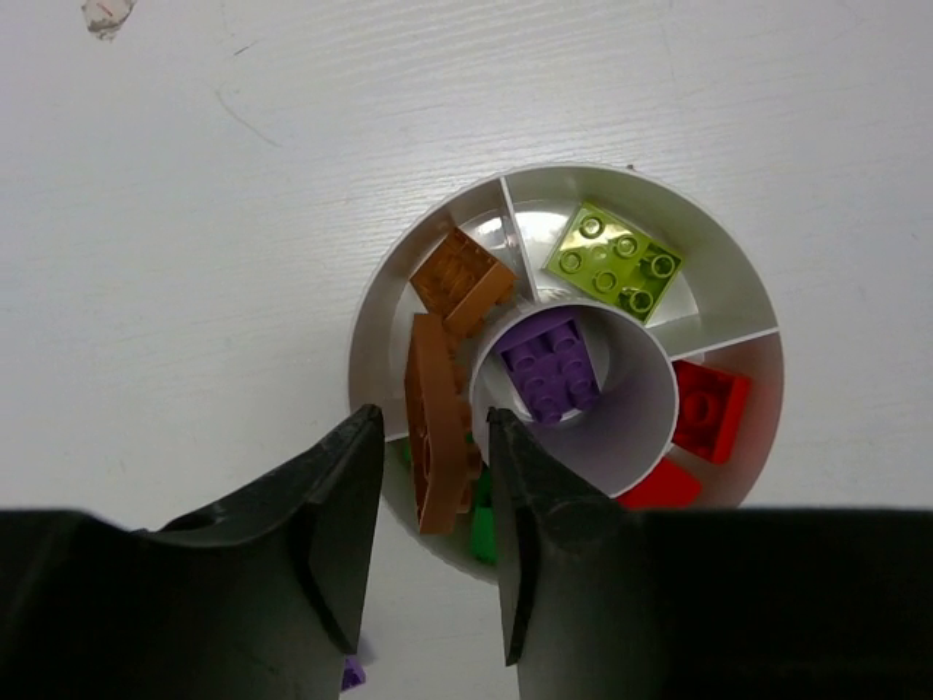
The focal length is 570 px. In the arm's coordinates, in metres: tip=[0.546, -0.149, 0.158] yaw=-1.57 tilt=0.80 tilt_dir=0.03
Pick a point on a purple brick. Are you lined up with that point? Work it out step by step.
Purple brick: at (551, 360)
Where the gripper would land, going straight down: (435, 419)
Offset right in the picture ≈ 0.039 m
Offset up in the picture ≈ 0.009 m
Picture right, in the arm's axes = (cos(yaw), sin(yaw)) = (cos(-1.57), sin(-1.57)) = (0.001, -1.000)
Picture up, in the arm's axes = (-sin(yaw), cos(yaw)) = (1.000, 0.001)
Move = offset right · picture right + offset up · picture up = 0.039 · (0.001, -1.000) + 0.009 · (1.000, 0.001) = (0.009, -0.039) m
New position = tip + move = (0.546, -0.149) + (0.009, -0.039) = (0.555, -0.188) m
Length of the move = √(0.009² + (-0.039)²) = 0.040 m
Lined up (within 0.02 m)? 0.040 ≥ 0.02, so no
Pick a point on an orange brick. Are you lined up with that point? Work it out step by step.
Orange brick: at (438, 439)
Where the gripper would land, going straight down: (435, 419)
Offset right in the picture ≈ 0.001 m
Offset up in the picture ≈ -0.005 m
Picture right, in the arm's axes = (cos(yaw), sin(yaw)) = (cos(-1.57), sin(-1.57)) = (0.001, -1.000)
Picture up, in the arm's axes = (-sin(yaw), cos(yaw)) = (1.000, 0.001)
Move = offset right · picture right + offset up · picture up = 0.001 · (0.001, -1.000) + (-0.005) · (1.000, 0.001) = (-0.005, -0.001) m
New position = tip + move = (0.546, -0.149) + (-0.005, -0.001) = (0.541, -0.150) m
Length of the move = √((-0.005)² + (-0.001)²) = 0.005 m
Lined up (within 0.02 m)? 0.005 < 0.02, so yes
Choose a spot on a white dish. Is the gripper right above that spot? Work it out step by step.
White dish: at (368, 328)
Where the gripper would land, going straight down: (435, 419)
Offset right in the picture ≈ -0.028 m
Offset up in the picture ≈ 0.021 m
Picture right, in the arm's axes = (cos(yaw), sin(yaw)) = (cos(-1.57), sin(-1.57)) = (0.001, -1.000)
Picture up, in the arm's axes = (-sin(yaw), cos(yaw)) = (1.000, 0.001)
Move = offset right · picture right + offset up · picture up = -0.028 · (0.001, -1.000) + 0.021 · (1.000, 0.001) = (0.021, 0.028) m
New position = tip + move = (0.546, -0.149) + (0.021, 0.028) = (0.567, -0.121) m
Length of the move = √(0.021² + 0.028²) = 0.035 m
Lined up (within 0.02 m)? 0.035 ≥ 0.02, so no
